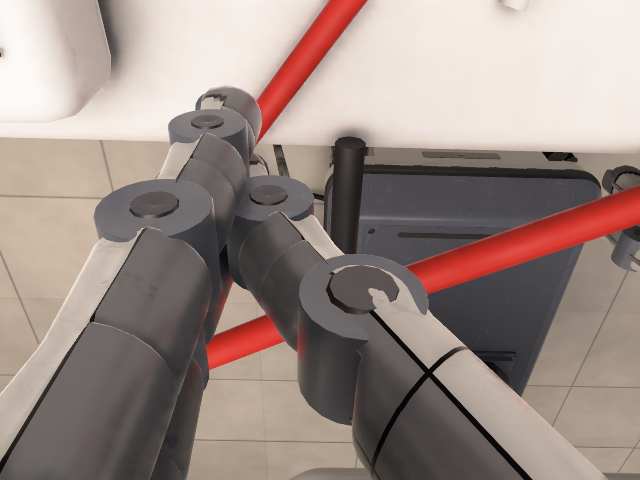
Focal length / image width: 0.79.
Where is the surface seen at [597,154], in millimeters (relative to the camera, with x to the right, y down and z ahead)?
(572, -176, 1045)

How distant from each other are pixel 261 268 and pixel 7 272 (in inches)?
53.81

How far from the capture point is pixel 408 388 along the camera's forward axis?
0.06 metres

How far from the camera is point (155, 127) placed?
0.648 ft

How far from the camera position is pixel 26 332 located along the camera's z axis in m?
1.35

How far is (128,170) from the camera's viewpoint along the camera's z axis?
3.507 ft

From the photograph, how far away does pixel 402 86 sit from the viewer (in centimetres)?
18.6

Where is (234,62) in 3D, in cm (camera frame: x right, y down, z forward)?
(-3.1, -6.4, 18.1)

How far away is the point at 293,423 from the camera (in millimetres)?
1580

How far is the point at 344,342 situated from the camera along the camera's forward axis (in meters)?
0.07

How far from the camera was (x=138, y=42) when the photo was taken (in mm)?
177

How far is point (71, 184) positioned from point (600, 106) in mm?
1105

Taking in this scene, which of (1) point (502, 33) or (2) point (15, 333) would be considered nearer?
(1) point (502, 33)

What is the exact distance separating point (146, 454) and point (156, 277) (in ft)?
0.07

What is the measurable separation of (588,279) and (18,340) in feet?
4.88

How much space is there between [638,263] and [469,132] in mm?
105

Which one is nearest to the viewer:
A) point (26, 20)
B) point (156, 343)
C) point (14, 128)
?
point (156, 343)

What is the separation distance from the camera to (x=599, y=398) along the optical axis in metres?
1.50

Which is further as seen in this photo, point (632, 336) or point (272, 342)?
point (632, 336)

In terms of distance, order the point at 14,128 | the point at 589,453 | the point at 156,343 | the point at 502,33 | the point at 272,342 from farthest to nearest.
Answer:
1. the point at 589,453
2. the point at 272,342
3. the point at 14,128
4. the point at 502,33
5. the point at 156,343

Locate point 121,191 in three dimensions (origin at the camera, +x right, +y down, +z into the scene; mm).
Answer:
(-31, -8, 80)

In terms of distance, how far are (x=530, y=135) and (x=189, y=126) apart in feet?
0.48

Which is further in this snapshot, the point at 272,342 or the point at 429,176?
the point at 429,176
